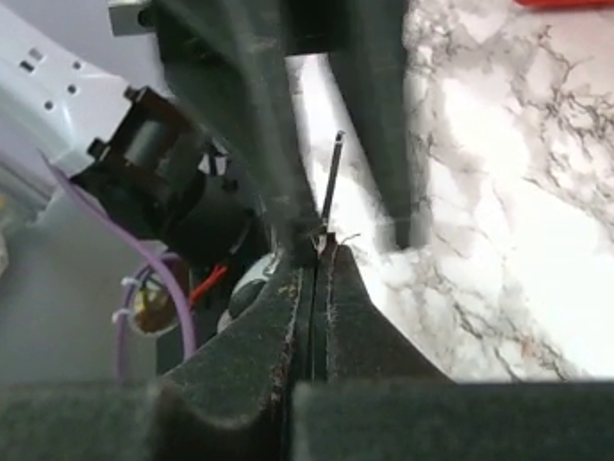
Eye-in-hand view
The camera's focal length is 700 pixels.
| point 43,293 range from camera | 28.3 inches. |
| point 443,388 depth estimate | 1.4 inches. |
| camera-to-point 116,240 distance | 27.3 inches. |
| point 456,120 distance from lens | 19.8 inches. |
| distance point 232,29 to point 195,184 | 16.0 inches. |
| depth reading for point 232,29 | 4.9 inches. |
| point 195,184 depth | 20.6 inches. |
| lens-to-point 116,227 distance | 18.1 inches. |
